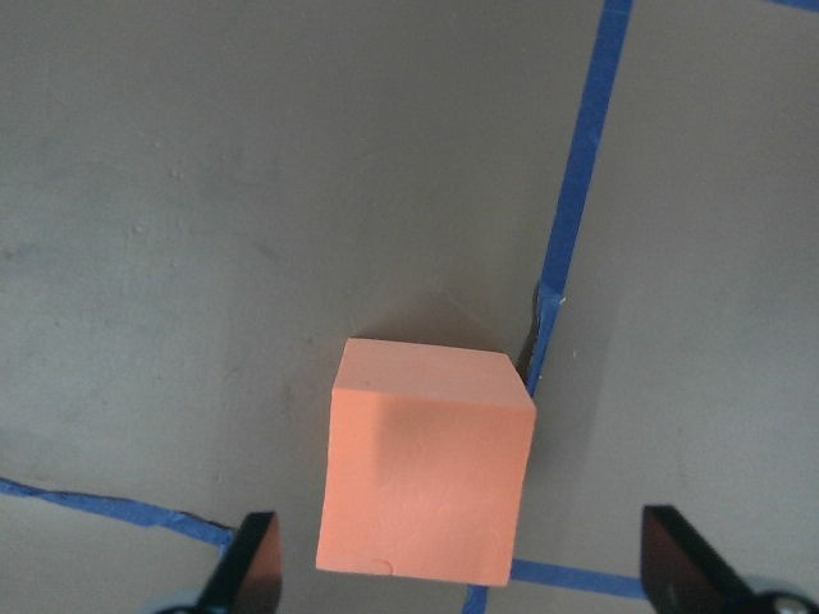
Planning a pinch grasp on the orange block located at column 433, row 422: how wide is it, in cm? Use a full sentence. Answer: The breadth of the orange block located at column 433, row 422 is about 5.8 centimetres.
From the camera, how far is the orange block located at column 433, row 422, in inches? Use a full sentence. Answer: Looking through the camera, the orange block located at column 433, row 422 is about 6.9 inches away.
